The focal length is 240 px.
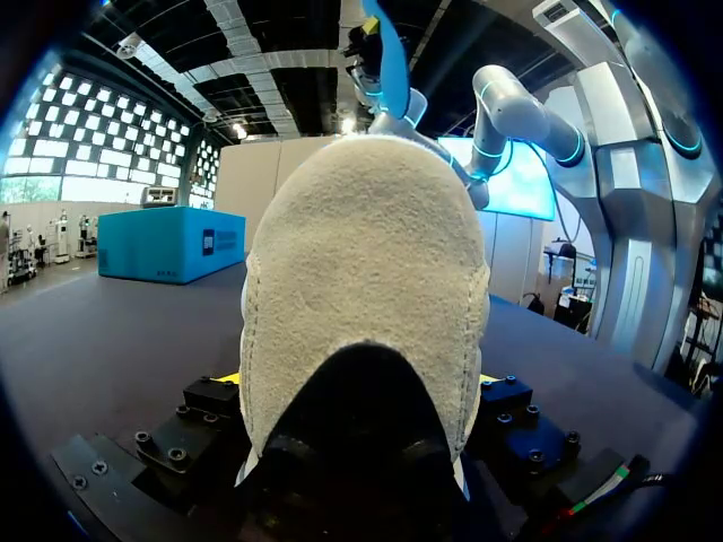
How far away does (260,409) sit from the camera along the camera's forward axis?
0.06m

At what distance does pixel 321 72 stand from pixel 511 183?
461.8 centimetres

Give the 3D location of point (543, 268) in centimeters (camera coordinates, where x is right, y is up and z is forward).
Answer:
(228.9, 10.3, 232.4)

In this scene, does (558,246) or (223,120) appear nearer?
(558,246)

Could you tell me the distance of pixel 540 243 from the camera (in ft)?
7.72

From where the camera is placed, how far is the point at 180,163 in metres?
4.38

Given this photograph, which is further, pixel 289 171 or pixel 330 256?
pixel 289 171

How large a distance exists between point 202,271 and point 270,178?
2.23 m

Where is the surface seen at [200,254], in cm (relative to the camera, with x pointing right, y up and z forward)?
(-31.9, 4.4, 40.2)

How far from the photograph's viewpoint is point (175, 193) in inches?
106.57

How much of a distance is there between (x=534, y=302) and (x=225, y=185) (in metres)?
3.75

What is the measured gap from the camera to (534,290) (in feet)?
7.78

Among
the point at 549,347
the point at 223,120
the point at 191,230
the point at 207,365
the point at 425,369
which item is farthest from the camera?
the point at 223,120

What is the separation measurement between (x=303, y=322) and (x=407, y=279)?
0.104 ft

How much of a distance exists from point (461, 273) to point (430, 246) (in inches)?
0.52

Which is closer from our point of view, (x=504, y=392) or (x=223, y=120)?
(x=504, y=392)

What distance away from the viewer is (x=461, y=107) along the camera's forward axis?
414.7 centimetres

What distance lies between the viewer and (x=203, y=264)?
0.42m

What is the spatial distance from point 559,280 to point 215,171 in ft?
24.87

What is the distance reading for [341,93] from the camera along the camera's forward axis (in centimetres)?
424.4

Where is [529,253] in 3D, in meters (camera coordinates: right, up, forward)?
(1.505, 0.204, 1.728)

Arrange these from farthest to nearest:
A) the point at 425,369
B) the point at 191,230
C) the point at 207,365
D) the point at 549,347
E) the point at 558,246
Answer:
the point at 558,246, the point at 191,230, the point at 549,347, the point at 207,365, the point at 425,369

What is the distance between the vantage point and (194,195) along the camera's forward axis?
16.200 feet
